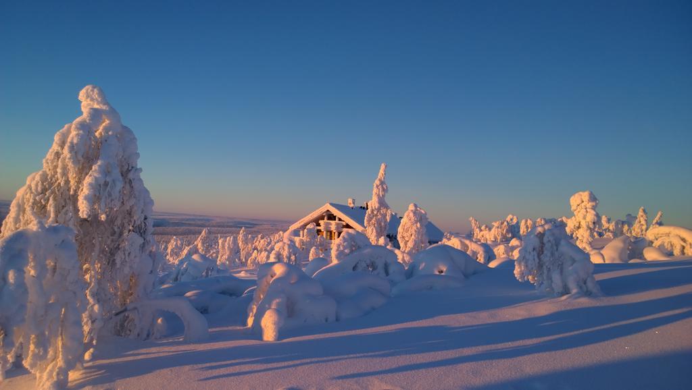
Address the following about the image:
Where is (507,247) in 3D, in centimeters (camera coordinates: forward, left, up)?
(3306, -1395, -451)

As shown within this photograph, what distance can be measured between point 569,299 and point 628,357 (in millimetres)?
3113

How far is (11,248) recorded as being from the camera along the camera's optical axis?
481 centimetres

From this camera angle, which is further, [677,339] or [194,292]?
[194,292]

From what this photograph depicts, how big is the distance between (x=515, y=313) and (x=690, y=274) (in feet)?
19.9

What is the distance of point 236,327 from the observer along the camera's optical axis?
845 cm

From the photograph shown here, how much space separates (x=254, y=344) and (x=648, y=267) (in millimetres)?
11991

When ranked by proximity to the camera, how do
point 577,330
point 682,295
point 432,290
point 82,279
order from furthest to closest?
point 432,290
point 682,295
point 577,330
point 82,279

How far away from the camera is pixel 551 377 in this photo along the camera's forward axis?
5.24m

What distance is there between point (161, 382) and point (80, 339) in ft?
4.33

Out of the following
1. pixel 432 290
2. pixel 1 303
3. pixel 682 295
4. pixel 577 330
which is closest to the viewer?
pixel 1 303

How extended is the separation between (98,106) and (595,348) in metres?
9.61

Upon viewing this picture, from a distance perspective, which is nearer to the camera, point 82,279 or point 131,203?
point 82,279

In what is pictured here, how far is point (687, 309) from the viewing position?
7.67 m

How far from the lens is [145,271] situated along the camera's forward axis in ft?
24.9

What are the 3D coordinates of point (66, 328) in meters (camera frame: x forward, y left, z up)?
(5.34, 3.89, -1.86)

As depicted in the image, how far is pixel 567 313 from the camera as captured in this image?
26.1ft

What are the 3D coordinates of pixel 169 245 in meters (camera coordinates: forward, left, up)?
(65.44, 30.04, -8.59)

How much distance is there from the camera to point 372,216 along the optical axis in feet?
118

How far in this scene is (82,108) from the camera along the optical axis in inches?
279

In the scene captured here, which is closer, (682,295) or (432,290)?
(682,295)

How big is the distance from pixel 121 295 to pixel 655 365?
9.08 m

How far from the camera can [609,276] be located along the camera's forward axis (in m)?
10.8
